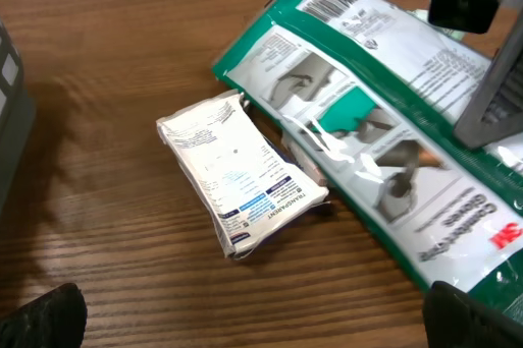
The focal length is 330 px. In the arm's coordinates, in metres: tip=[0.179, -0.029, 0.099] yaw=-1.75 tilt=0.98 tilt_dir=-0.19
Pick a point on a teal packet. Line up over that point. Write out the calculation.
Teal packet: pixel (476, 229)
Where the gripper would land: (252, 338)
Offset right in the picture ≈ 0.124 m
Offset up in the picture ≈ 0.051 m
Picture right, in the arm's axes = (cos(yaw), sin(yaw)) = (cos(-1.75), sin(-1.75)) = (-0.178, -0.984)
Picture up, in the arm's axes = (-sin(yaw), cos(yaw)) = (0.984, -0.178)
Move = offset right · picture right + offset up · picture up = 0.124 · (-0.178, -0.984) + 0.051 · (0.984, -0.178) = (0.028, -0.131) m
Target = tip + move = (0.179, -0.029) + (0.028, -0.131) = (0.207, -0.160) m
Length of the move = √(0.028² + (-0.131)²) = 0.134 m
Lined up before the move (within 0.02 m)? 0.134 ≥ 0.02, so no
